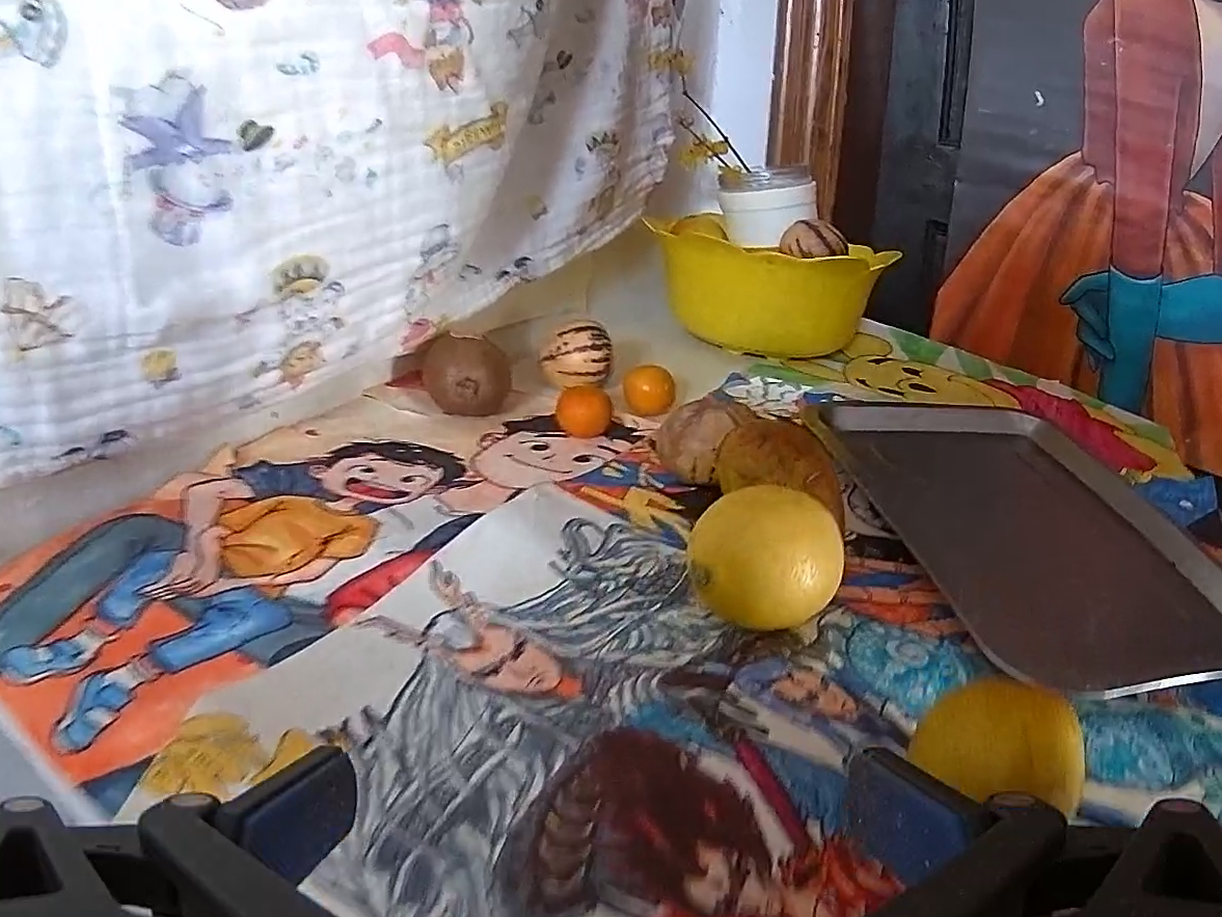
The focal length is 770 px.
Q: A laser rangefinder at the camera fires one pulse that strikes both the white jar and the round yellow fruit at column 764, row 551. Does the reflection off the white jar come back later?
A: Yes
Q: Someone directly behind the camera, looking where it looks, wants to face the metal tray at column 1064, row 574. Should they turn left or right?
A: Right
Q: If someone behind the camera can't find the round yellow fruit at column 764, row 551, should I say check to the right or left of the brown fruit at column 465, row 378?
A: Right
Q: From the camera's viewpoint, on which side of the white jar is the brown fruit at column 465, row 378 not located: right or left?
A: Right
